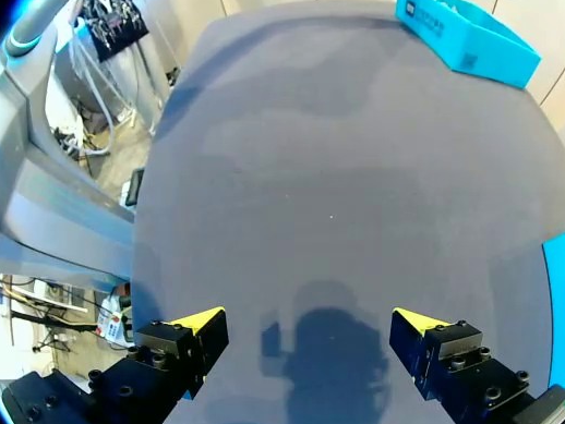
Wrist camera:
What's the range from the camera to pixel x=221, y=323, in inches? 4.1 in.
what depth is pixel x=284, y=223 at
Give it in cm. 27.2 cm.
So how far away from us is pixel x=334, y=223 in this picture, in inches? 10.2 in.
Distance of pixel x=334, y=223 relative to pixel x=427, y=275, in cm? 12.5 cm.
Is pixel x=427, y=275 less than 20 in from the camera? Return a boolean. True
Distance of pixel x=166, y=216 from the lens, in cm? 31.3 cm.
